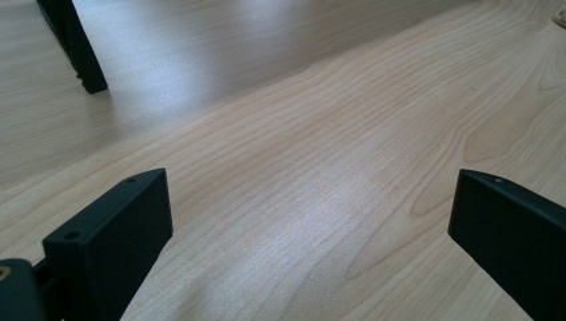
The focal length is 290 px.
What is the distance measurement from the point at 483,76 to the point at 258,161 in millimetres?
222

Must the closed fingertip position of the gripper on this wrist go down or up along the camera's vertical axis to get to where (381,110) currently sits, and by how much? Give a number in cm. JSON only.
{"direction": "up", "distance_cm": 4.5}

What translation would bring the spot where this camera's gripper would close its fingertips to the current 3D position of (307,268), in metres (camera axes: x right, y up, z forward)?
(0.002, -0.042, 0.021)

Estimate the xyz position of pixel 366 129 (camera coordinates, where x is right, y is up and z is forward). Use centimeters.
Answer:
(5.7, 2.2, 19.9)

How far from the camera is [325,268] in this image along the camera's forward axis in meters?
0.14

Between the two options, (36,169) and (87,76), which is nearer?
(36,169)

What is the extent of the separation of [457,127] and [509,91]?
82 mm

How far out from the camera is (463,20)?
329mm

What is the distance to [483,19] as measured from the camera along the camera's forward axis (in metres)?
0.34

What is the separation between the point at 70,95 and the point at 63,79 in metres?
0.02

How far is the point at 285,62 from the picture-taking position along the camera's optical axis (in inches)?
9.66

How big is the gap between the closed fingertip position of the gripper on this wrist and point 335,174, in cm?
6.2

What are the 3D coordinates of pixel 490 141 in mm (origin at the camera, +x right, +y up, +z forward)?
(144, 14, 200)

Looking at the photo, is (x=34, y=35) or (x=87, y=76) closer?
(x=87, y=76)

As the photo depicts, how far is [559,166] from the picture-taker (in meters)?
0.19

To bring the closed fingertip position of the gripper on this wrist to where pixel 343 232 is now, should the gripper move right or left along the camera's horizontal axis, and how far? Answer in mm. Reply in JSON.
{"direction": "right", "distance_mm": 21}

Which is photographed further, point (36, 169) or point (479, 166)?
point (479, 166)

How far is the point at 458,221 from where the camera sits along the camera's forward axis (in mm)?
89

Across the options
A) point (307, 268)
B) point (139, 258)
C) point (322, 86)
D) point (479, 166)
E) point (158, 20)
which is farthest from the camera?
point (158, 20)

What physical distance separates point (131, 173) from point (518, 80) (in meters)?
0.32

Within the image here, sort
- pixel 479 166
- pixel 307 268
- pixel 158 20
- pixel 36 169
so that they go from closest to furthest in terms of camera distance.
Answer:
1. pixel 307 268
2. pixel 36 169
3. pixel 479 166
4. pixel 158 20

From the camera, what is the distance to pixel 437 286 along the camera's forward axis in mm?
133

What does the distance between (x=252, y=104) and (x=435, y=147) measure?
12.8cm

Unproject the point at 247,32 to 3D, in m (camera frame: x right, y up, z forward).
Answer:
(-0.034, 0.121, 0.274)

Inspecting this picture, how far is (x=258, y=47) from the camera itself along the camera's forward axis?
25.8 centimetres

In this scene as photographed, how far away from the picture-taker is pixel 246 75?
0.752 feet

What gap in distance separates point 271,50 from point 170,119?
115mm
